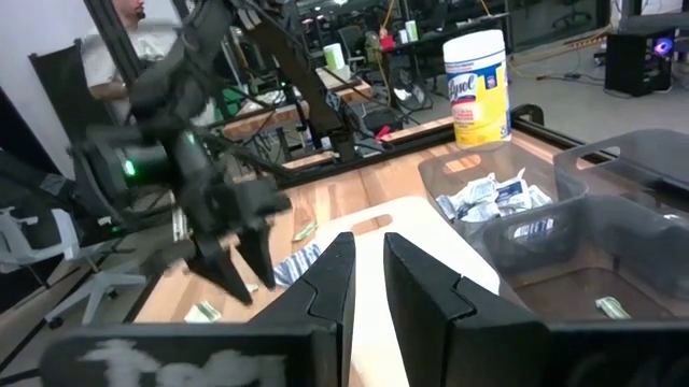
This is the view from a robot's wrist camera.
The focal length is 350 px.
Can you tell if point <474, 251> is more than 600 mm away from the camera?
no
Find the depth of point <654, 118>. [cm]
Roughly 255.6 cm from the viewpoint.
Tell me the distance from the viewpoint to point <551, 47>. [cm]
Its depth is about 498.2 cm.
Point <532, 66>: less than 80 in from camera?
no
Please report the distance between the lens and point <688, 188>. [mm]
The camera is 402 mm from point <688, 188>.
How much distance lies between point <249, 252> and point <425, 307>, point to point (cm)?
They're about 38.2 cm apart.
